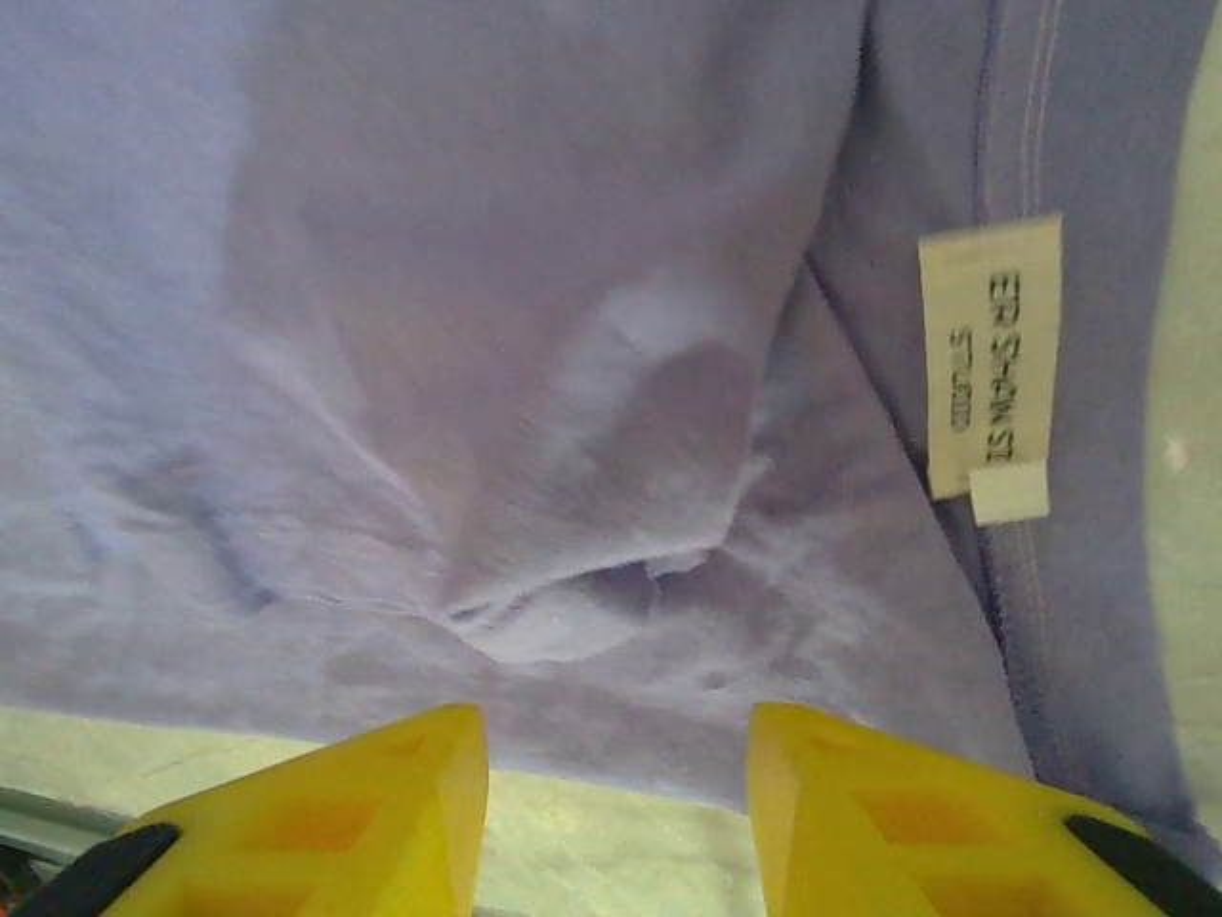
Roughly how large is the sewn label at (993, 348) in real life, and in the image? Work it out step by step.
Actual span: about 4.5 cm
Edges: (989, 226), (1000, 522)
Span in pixels = sqrt((1000 - 989)^2 + (522 - 226)^2) = 296 px
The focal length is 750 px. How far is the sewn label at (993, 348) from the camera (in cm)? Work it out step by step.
Depth = focal length * actual span / span in pixels = 750 * 4.5 / 296 = 11.4 cm
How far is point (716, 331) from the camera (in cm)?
11.4
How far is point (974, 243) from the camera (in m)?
0.100
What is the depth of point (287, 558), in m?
0.178
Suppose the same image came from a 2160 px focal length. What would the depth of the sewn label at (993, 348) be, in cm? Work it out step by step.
Depth = focal length * actual span / span in pixels = 2160 * 4.5 / 296 = 32.8 cm
